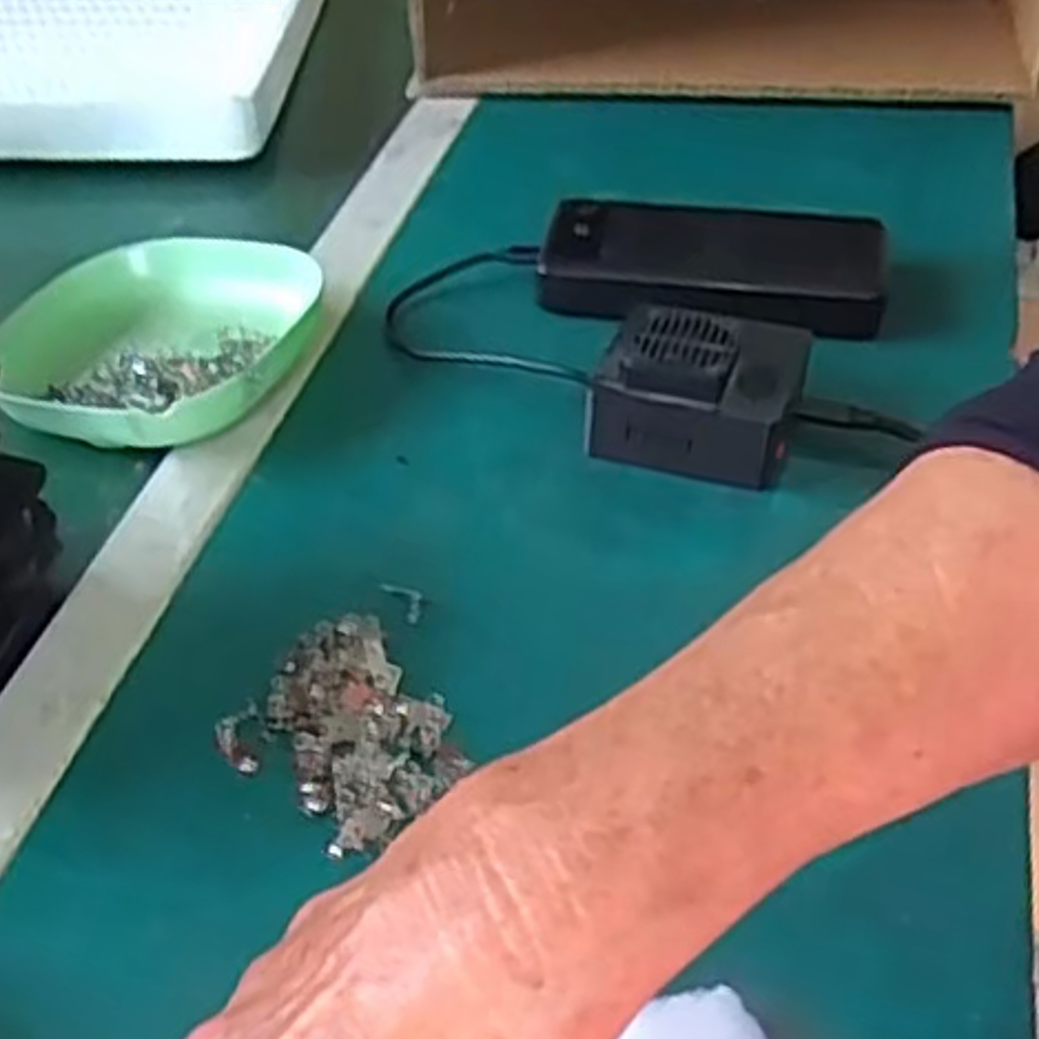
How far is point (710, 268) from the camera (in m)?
0.600
